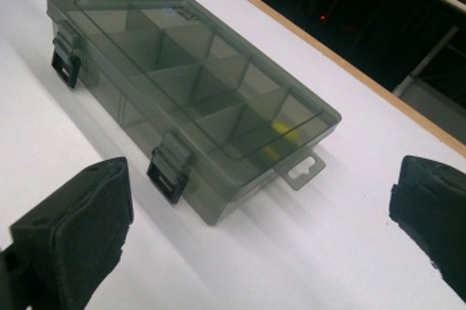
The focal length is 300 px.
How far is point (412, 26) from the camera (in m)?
1.624
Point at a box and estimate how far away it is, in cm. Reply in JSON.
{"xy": [225, 122], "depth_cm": 19.9}
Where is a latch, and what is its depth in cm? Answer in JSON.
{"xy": [65, 62], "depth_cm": 20.2}
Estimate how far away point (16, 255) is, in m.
0.056
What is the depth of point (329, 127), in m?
0.218
